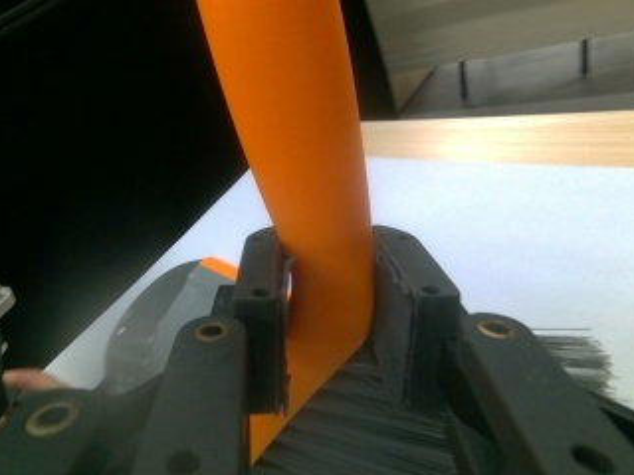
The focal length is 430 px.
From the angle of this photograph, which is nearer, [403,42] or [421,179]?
[421,179]

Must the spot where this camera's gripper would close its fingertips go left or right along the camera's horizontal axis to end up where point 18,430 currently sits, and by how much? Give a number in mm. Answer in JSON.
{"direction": "left", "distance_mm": 38}

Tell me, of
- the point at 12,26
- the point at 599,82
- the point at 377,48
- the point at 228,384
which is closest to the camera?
the point at 228,384

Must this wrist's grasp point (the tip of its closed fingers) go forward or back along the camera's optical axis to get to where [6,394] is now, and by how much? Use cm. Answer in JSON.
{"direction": "forward", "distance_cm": 4.5}

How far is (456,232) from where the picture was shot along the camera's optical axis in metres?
0.341

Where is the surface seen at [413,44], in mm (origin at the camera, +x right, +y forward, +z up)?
(320, 1464, 649)

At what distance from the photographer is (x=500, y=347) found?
0.219 feet

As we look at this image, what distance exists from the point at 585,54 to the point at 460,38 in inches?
21.62

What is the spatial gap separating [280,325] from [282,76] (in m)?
0.043

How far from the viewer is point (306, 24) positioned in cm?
7.3

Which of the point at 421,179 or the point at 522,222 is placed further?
the point at 421,179

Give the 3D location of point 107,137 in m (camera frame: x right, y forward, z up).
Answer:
(-0.526, 1.043, 0.252)

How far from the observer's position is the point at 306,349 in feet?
0.301

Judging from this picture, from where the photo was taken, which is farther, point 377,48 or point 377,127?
point 377,48

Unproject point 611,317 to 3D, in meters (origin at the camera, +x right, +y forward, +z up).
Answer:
(0.161, 0.246, -0.044)

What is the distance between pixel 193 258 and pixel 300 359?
0.420 meters

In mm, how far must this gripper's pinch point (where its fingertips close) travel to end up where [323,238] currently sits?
29

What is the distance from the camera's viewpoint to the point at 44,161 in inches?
37.91

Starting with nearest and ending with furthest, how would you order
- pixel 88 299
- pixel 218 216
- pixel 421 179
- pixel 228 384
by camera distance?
pixel 228 384 → pixel 421 179 → pixel 218 216 → pixel 88 299

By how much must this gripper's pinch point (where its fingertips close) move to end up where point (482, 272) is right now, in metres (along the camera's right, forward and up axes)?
(0.112, 0.192, -0.016)

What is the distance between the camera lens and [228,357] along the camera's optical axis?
0.061 metres

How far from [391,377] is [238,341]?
0.037m

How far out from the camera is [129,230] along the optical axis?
3.631ft

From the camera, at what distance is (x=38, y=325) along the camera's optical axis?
3.312 feet

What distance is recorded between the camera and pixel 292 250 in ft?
0.286

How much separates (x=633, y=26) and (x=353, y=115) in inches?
55.54

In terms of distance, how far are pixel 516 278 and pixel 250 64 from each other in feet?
0.868
